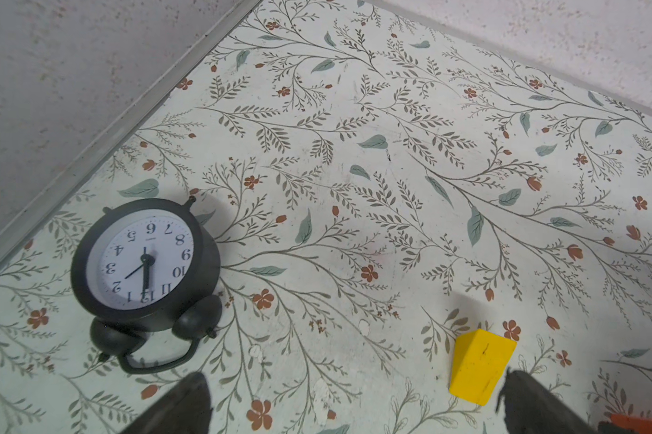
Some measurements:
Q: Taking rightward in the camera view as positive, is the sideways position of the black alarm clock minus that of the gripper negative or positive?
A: negative
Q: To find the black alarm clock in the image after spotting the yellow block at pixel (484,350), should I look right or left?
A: left
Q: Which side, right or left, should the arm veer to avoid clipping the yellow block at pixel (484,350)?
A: left
